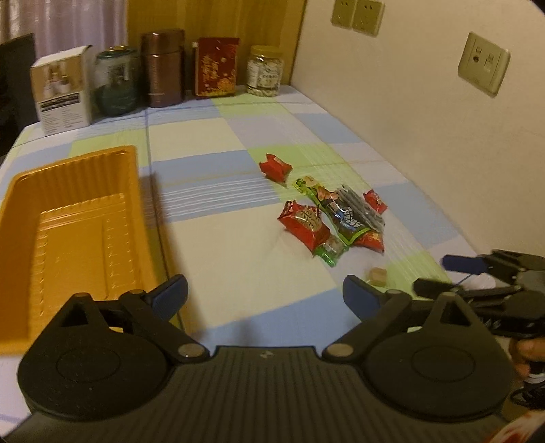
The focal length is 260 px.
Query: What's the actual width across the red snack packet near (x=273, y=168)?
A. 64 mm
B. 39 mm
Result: B
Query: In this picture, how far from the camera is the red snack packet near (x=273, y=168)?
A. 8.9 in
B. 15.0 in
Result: B
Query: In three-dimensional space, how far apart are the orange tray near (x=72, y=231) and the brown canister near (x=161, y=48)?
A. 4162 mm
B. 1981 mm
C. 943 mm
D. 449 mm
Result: D
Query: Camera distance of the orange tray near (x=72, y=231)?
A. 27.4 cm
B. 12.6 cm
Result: A
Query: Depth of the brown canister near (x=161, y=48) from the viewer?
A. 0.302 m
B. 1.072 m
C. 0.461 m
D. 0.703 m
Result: C
